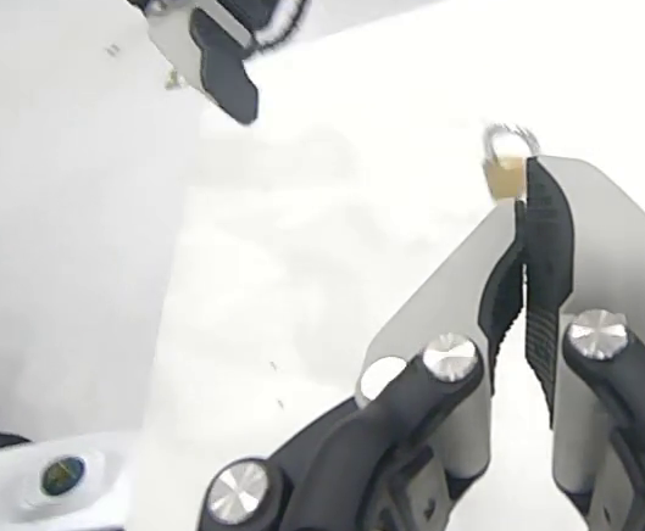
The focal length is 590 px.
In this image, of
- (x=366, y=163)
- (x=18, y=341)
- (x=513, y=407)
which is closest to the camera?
(x=513, y=407)

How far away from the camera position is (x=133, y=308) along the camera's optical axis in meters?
1.528

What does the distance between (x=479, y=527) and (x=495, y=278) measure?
0.670ft

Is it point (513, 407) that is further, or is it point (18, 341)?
point (18, 341)

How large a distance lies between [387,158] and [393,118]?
0.049 m

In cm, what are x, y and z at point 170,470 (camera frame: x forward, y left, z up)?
(36.1, 7.7, -11.1)

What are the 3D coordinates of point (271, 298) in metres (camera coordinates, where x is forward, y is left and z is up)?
(0.408, 0.028, -0.022)

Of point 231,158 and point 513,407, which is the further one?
point 231,158

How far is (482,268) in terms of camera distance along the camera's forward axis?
0.101 meters

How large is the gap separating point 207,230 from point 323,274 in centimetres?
12.3

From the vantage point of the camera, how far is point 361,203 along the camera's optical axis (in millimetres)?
429

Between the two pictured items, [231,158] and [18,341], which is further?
[18,341]

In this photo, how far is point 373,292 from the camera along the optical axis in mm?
373

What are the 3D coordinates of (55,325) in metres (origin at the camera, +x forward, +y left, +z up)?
(1.596, 0.601, -0.137)

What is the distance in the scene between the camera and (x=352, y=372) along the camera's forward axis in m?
0.344

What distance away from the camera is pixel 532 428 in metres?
0.277

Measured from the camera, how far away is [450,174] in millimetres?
409

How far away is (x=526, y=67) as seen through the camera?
17.82 inches

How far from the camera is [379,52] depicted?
1.819 ft

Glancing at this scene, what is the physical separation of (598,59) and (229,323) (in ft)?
1.129

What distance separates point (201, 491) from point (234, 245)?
0.176 metres

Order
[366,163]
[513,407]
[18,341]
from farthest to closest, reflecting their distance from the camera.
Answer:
[18,341]
[366,163]
[513,407]

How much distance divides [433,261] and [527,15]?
295mm
